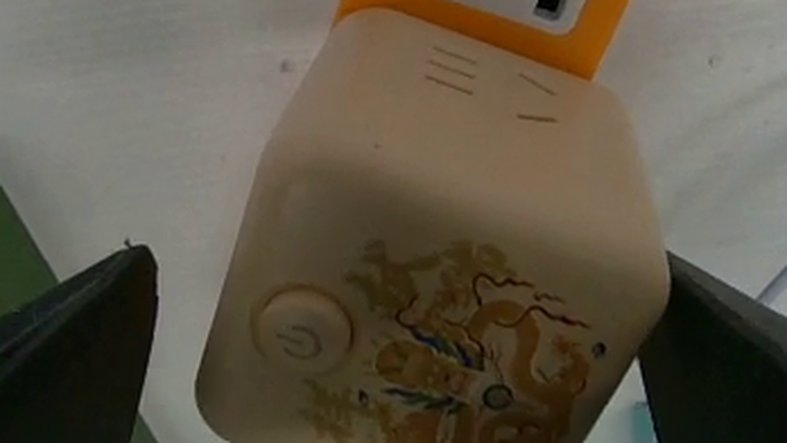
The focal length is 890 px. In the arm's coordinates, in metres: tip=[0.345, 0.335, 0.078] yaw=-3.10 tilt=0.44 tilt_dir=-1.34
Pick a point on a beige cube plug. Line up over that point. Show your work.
Beige cube plug: at (444, 292)
Spot straight below the gripper: (391, 272)
Error right in the image ≈ 0.010 m
Error up in the image ≈ 0.016 m (measured in the arm's xy plane; from this camera angle, the point appears below the landing spot)
Image right, in the arm's axes = (cos(yaw), sin(yaw)) = (cos(-3.10), sin(-3.10)) = (-0.999, -0.042)
Image up, in the arm's axes = (-sin(yaw), cos(yaw)) = (0.042, -0.999)
Move = error right × image right + error up × image up = 0.010 × (-0.999, -0.042) + 0.016 × (0.042, -0.999) = (-0.009, -0.016) m
New position = tip + move = (0.345, 0.335) + (-0.009, -0.016) = (0.336, 0.319) m
Distance to move = √((-0.009)² + (-0.016)²) = 0.018 m
Lined up to begin with (within 0.02 m)? 0.018 < 0.02, so yes
